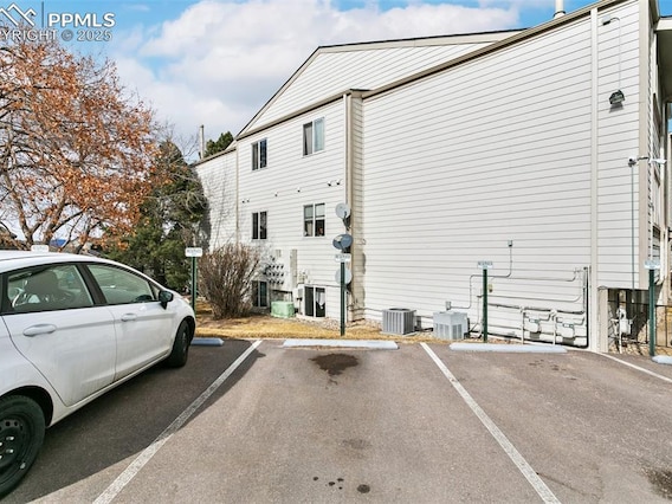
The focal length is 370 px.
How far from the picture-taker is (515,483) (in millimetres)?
2656

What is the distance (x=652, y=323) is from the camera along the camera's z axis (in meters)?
6.33

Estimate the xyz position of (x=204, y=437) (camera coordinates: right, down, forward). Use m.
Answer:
(-1.18, 1.66, 3.32)

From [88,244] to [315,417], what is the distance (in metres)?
10.6

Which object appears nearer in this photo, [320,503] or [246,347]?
[320,503]

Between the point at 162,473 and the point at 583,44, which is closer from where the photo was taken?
the point at 162,473

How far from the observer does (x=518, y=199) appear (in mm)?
8560

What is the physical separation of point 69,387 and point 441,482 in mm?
3000

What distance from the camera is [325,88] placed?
47.7 ft

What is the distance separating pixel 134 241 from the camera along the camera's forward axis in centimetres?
1759

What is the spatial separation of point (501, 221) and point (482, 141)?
2.14m

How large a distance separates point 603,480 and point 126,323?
4.40 metres

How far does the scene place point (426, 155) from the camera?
10442 mm

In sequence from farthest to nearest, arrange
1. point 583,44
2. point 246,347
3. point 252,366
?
point 583,44
point 246,347
point 252,366

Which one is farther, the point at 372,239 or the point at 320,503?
the point at 372,239

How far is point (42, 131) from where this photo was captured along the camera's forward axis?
9.36 m

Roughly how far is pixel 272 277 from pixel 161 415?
11406mm

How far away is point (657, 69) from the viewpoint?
922 cm

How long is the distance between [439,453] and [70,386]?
3066mm

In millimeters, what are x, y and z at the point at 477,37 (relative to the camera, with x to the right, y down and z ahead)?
(4314, -6548, 11074)

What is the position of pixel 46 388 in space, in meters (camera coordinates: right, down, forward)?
(-2.14, 1.01, 2.78)

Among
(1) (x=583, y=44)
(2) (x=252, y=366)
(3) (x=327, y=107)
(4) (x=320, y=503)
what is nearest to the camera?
(4) (x=320, y=503)

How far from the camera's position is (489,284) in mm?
9066
